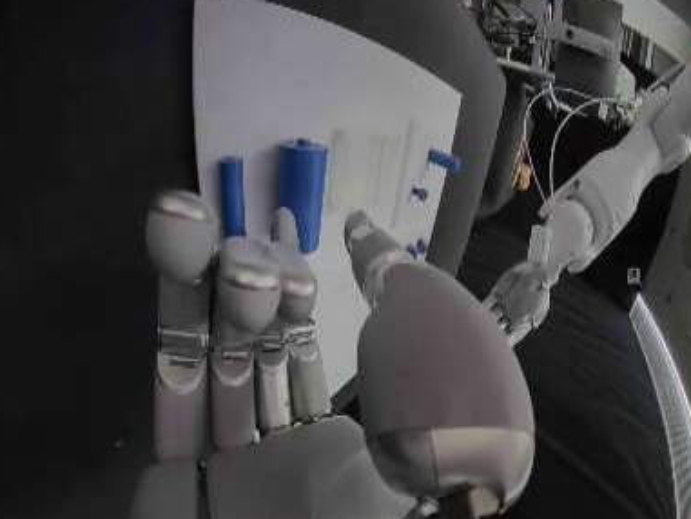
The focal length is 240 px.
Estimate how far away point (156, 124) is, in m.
0.103
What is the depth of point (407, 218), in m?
0.323
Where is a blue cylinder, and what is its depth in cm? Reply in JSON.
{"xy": [301, 162], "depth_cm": 14.2}
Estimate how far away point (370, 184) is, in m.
0.240
